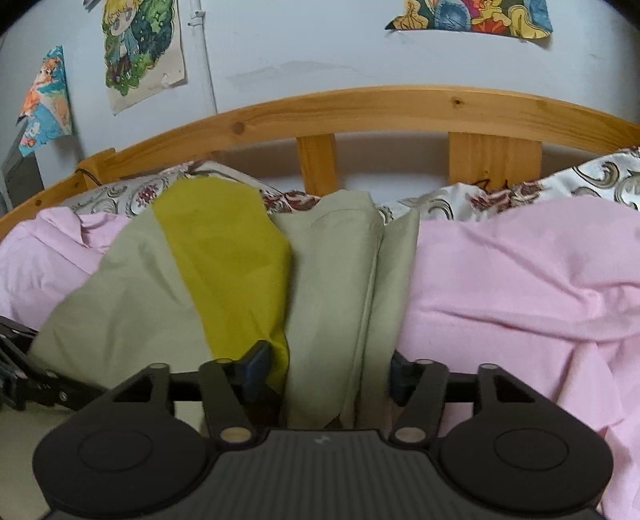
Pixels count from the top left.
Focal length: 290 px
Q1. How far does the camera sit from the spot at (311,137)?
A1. About 34.4 cm.

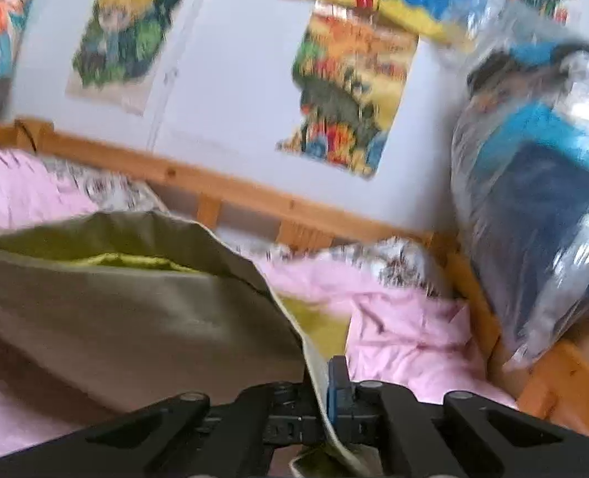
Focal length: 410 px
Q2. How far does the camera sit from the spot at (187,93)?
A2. About 92.4 cm.

